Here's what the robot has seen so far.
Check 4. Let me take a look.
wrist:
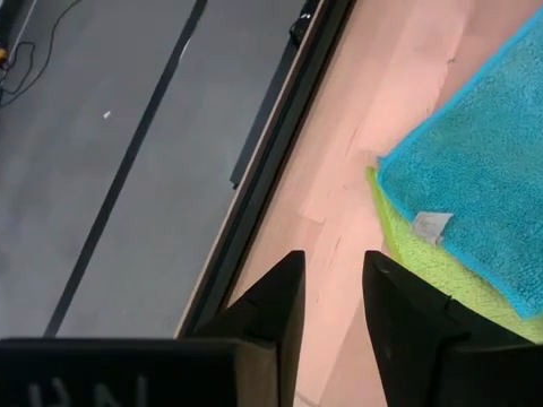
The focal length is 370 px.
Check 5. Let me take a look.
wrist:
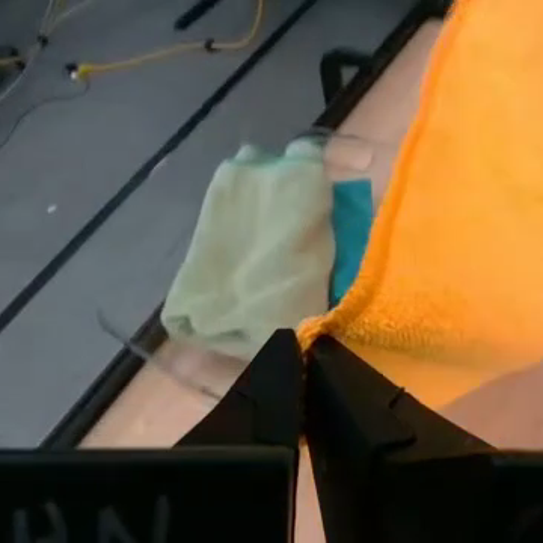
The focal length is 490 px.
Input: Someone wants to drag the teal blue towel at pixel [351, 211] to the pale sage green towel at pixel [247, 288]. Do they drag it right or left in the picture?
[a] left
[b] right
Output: a
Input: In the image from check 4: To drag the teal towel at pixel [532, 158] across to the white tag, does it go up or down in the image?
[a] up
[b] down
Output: b
